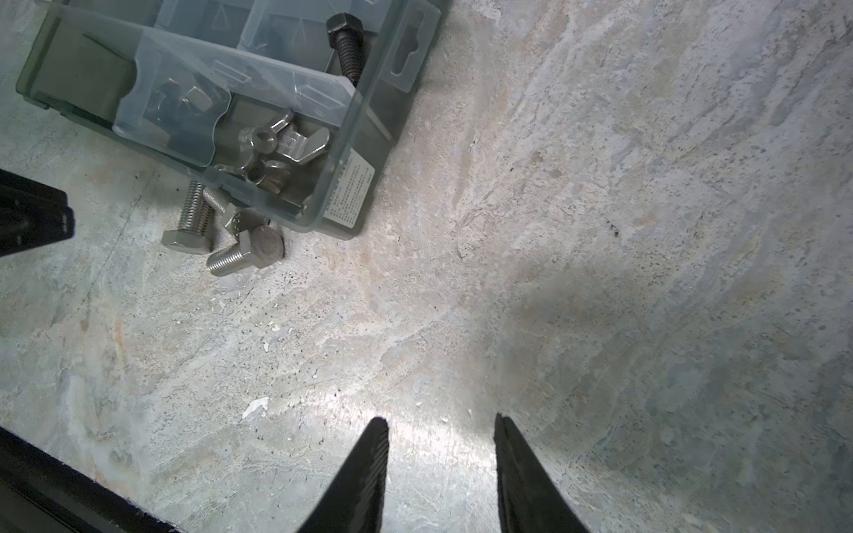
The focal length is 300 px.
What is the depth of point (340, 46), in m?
0.188
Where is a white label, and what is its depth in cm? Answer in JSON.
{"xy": [356, 176], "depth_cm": 15.8}
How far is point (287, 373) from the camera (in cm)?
18.7
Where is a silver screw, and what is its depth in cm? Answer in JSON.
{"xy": [259, 248], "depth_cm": 18.2}
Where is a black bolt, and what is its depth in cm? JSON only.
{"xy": [344, 28], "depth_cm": 18.3}
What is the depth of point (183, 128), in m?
0.202
